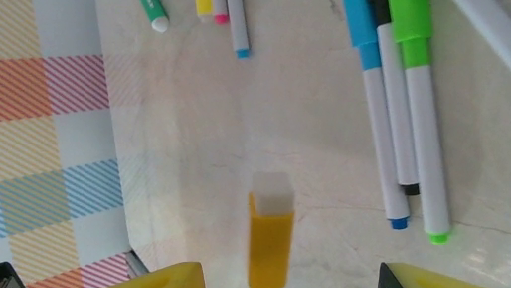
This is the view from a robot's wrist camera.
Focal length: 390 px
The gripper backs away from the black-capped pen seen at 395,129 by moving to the left.
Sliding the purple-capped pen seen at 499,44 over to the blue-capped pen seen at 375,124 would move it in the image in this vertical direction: down.
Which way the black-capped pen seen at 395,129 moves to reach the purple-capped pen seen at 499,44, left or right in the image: right.
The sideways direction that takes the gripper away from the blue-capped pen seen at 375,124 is left.
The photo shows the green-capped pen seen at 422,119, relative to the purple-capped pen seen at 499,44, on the left.
